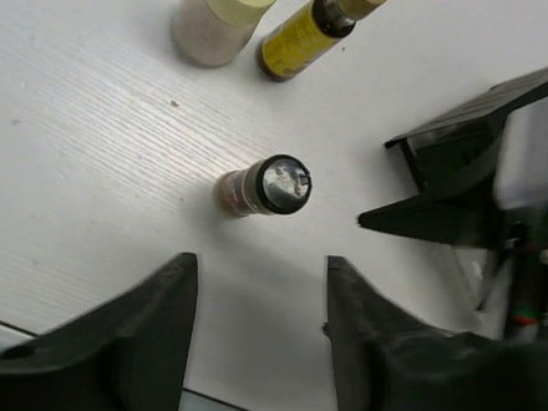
1. Let me know the depth of the gold label at pixel (297, 42). Give it in centimeters.
38.1
2. Lateral shift needed to align the end effector with the gold label at pixel (297, 42), in centimeters?
right: 1.8
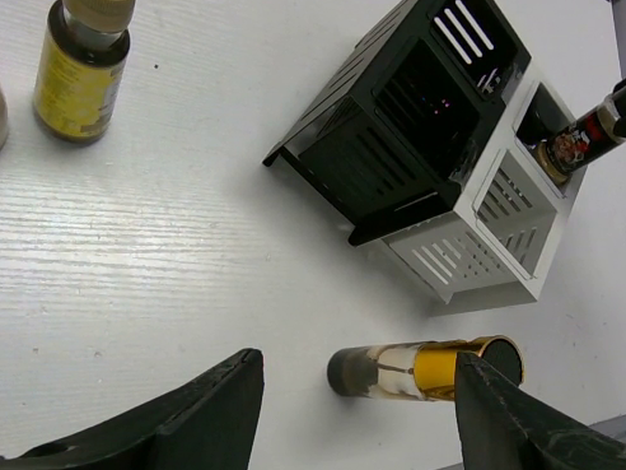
3. Let me know the depth of the gold label at pixel (74, 94). Give it in centimeters.
27.5
4. Lateral shift needed to align the end effector with the gold label at pixel (74, 94), in centimeters?
left: 16.3
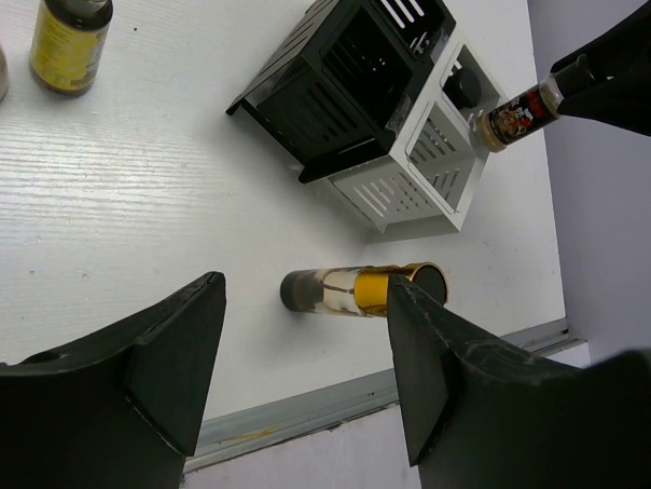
5. Let me know the depth of the gold label at pixel (65, 52). Give it in centimeters.
26.9
6. Lateral shift needed to align the end effector with the gold label at pixel (65, 52), in centimeters?
left: 15.9
